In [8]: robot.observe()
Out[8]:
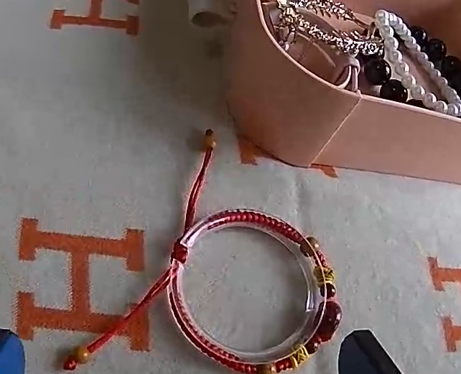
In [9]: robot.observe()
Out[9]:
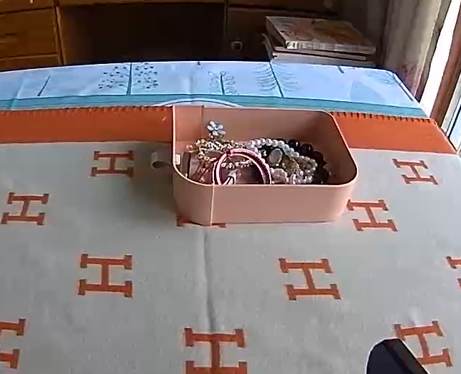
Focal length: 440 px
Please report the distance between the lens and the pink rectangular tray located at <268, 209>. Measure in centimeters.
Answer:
40.2
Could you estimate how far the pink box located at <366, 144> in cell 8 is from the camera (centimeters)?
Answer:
18.2
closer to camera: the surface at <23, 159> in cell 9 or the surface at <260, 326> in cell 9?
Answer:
surface at <260, 326> in cell 9
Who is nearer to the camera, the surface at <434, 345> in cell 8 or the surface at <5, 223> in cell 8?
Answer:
surface at <5, 223> in cell 8
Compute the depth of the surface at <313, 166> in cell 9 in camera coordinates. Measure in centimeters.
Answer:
46.2
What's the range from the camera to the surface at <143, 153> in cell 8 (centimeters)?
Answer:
17.4
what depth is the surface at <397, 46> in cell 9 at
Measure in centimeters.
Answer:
89.3
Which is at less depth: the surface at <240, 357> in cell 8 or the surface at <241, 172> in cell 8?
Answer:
surface at <240, 357> in cell 8
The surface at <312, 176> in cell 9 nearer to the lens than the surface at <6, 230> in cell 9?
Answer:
No.
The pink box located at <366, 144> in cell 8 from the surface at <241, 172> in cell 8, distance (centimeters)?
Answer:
5.5
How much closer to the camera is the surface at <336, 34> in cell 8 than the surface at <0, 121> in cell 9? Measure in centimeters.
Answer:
29.7
